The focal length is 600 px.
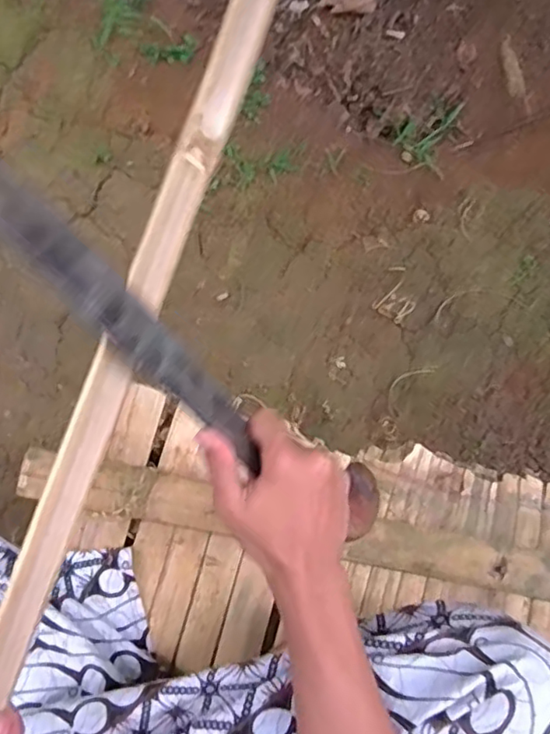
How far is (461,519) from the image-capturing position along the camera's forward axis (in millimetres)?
551

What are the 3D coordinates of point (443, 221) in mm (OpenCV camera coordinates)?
(336, -287, 1229)

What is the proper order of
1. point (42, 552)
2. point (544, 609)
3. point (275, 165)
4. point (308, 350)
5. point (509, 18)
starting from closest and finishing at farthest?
1. point (42, 552)
2. point (544, 609)
3. point (308, 350)
4. point (275, 165)
5. point (509, 18)

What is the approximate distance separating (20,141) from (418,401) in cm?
96.9

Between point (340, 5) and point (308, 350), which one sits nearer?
point (308, 350)

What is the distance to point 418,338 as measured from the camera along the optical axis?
1136 millimetres

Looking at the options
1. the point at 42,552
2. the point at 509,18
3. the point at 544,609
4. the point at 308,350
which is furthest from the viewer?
the point at 509,18

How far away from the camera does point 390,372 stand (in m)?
1.111

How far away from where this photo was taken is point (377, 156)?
1289 millimetres

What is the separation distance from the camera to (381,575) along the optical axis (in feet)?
1.772

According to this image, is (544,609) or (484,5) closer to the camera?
(544,609)

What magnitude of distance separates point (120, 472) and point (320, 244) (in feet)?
2.553

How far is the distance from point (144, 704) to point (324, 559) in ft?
0.585

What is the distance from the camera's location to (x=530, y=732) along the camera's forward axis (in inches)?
13.59

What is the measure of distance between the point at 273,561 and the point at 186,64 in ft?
4.214

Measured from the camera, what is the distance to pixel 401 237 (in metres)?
1.215

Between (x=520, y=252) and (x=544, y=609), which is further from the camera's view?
(x=520, y=252)

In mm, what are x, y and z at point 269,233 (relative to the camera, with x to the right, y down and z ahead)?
(-11, -259, 1207)

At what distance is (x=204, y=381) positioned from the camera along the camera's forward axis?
1.230ft

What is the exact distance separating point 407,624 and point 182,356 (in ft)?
0.830

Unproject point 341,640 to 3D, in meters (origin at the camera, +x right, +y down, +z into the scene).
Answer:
(0.042, 0.173, 0.363)

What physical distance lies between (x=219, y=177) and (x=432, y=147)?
0.452m

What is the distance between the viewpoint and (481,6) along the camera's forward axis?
140.3 centimetres
